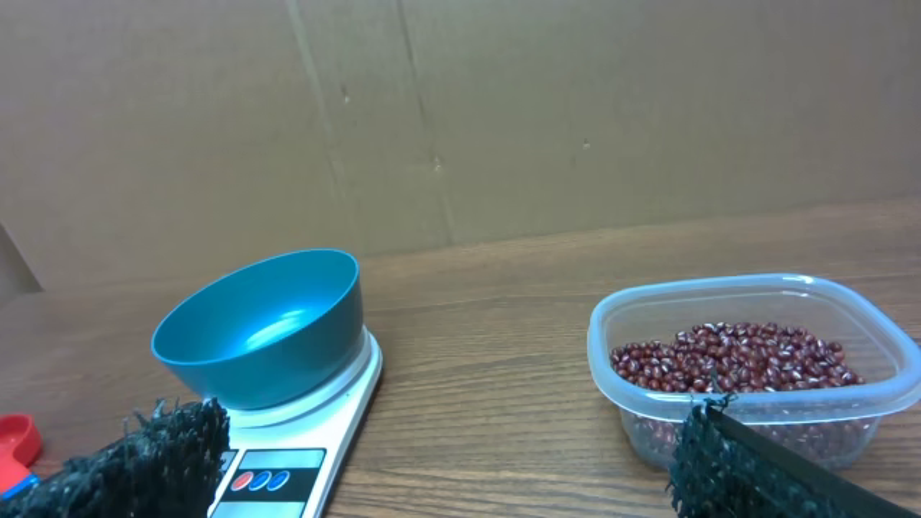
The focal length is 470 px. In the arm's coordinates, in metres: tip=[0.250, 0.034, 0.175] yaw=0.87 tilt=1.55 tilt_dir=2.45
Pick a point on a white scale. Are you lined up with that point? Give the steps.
White scale: pixel (282, 462)
Spot straight below the gripper: below the image
Error right in the image: about -0.160 m
Error up in the image: about 0.160 m
Image right, in the arm's axes = (cos(yaw), sin(yaw)) = (cos(0.87), sin(0.87)) = (0.645, 0.764)
Image up, in the arm's axes = (-sin(yaw), cos(yaw)) = (-0.764, 0.645)
Move = error right * image right + error up * image up = -0.160 * (0.645, 0.764) + 0.160 * (-0.764, 0.645) = (-0.225, -0.019) m
New position = tip + move = (0.250, 0.034) + (-0.225, -0.019) = (0.025, 0.015) m
Distance to move = sqrt((-0.225)^2 + (-0.019)^2) = 0.226 m
Lined up (within 0.02 m)? 0.226 >= 0.02, so no
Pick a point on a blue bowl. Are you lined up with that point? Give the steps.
Blue bowl: pixel (261, 308)
Spot straight below the gripper: below the image
Error right in the image: about -0.221 m
Error up in the image: about 0.312 m
Image right, in the arm's axes = (cos(yaw), sin(yaw)) = (cos(0.87), sin(0.87)) = (0.645, 0.764)
Image up, in the arm's axes = (-sin(yaw), cos(yaw)) = (-0.764, 0.645)
Move = error right * image right + error up * image up = -0.221 * (0.645, 0.764) + 0.312 * (-0.764, 0.645) = (-0.381, 0.032) m
New position = tip + move = (0.250, 0.034) + (-0.381, 0.032) = (-0.131, 0.066) m
Distance to move = sqrt((-0.381)^2 + 0.032^2) = 0.382 m
Lined up (within 0.02 m)? 0.382 >= 0.02, so no
